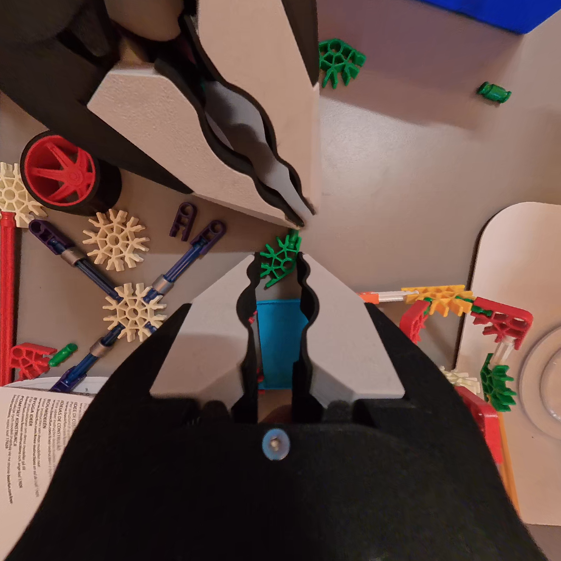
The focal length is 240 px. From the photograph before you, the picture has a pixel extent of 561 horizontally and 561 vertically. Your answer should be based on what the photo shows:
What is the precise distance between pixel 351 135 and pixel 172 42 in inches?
4.11

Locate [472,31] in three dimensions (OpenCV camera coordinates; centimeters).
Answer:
(11.6, -15.1, 14.5)

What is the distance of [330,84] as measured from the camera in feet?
0.481

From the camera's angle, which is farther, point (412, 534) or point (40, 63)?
point (40, 63)

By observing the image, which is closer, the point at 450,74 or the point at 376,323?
the point at 376,323

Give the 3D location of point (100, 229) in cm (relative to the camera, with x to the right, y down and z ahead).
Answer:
(-11.0, -3.1, 14.6)

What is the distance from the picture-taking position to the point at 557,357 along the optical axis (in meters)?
0.159

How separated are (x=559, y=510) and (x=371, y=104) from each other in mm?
318

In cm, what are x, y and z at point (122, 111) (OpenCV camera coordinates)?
(-5.0, -5.4, 7.6)

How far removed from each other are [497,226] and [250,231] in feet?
0.525

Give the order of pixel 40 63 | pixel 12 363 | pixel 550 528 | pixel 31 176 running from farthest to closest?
pixel 550 528 → pixel 12 363 → pixel 31 176 → pixel 40 63

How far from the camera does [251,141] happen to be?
0.488 feet

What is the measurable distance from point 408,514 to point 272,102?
0.370 ft

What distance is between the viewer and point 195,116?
0.081 metres

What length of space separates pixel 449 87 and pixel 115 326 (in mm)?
257

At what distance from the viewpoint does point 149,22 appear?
0.078 metres

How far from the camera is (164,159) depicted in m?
0.089

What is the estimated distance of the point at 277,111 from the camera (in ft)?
0.280

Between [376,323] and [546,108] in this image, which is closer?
[376,323]

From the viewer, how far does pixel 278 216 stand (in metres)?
0.121

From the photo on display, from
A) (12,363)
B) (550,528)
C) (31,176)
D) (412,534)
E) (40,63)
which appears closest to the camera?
(412,534)

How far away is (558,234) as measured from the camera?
15.7 cm
